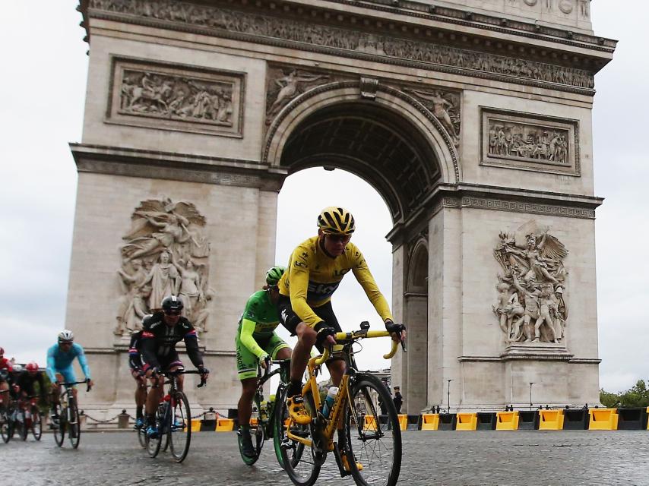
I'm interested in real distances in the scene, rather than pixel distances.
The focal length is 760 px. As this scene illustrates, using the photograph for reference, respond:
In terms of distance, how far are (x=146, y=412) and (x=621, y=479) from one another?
5.49m

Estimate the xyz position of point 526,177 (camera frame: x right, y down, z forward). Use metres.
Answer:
(7.34, -2.39, 27.78)

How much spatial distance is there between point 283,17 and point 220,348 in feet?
37.3

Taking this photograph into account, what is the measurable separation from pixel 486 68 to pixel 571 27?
13.1 ft

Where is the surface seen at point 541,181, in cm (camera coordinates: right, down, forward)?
(794, -224, 2794)

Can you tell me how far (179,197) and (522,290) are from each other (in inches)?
476

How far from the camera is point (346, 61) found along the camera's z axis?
2658cm

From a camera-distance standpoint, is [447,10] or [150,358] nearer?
[150,358]

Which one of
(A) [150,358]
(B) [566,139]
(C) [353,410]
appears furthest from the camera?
(B) [566,139]

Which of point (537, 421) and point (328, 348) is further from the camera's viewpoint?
point (537, 421)

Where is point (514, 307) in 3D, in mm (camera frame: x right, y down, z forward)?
(6525, 2236, 26281)

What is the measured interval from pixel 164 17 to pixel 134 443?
643 inches

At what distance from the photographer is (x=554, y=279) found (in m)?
26.9

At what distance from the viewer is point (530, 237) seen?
27.1 m

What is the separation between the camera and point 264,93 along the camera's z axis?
25.8m

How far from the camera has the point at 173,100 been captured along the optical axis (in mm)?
24719

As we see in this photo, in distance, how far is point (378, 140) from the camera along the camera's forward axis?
3023 cm

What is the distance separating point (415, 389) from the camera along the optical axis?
30969 mm

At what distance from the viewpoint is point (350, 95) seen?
1054 inches

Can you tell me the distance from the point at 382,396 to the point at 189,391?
1879 centimetres

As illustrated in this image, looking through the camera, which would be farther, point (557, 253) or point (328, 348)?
point (557, 253)

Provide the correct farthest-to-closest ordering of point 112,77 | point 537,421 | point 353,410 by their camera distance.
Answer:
point 112,77 > point 537,421 > point 353,410

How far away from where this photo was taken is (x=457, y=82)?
91.0 ft
